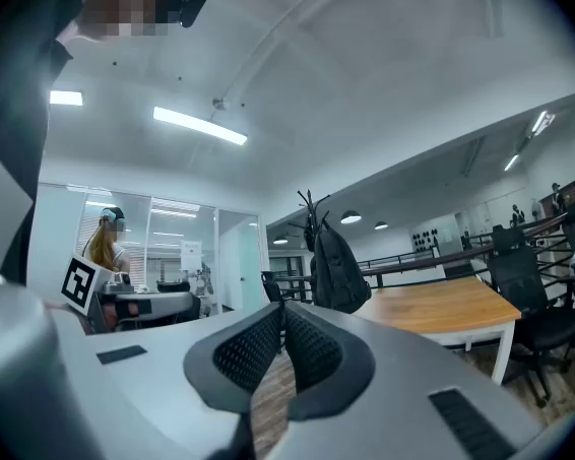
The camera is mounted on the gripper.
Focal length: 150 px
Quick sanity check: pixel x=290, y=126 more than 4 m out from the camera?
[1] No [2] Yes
[1] No

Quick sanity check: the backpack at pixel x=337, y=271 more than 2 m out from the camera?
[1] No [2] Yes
[1] No

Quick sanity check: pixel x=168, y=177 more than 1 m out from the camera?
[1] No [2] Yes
[2] Yes

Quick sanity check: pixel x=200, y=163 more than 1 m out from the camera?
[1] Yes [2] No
[1] Yes

